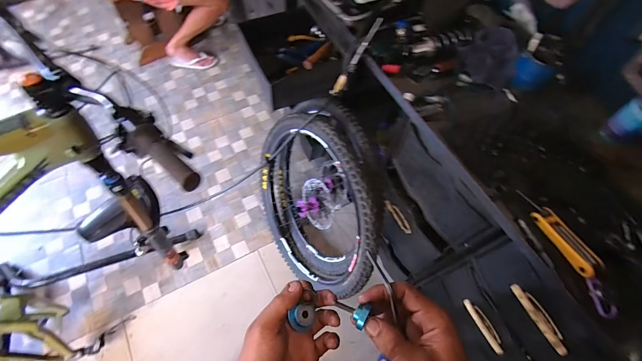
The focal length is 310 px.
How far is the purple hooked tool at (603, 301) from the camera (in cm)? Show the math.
Edge pixels: (586, 278), (613, 318)
Actual size across the view ≈ 8.3 cm
Size in the image = sqrt((613 - 586)^2 + (318 - 278)^2) = 48 px
Depth = focal length * actual size / size in the image = 310 * 8.3 / 48 = 53.6 cm
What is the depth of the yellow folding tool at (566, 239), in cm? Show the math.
Edge pixels: (516, 191), (595, 271)
Actual size across the view ≈ 21.2 cm
Size in the image = sqrt((595 - 516)^2 + (271 - 191)^2) = 112 px
Depth = focal length * actual size / size in the image = 310 * 21.2 / 112 = 58.7 cm
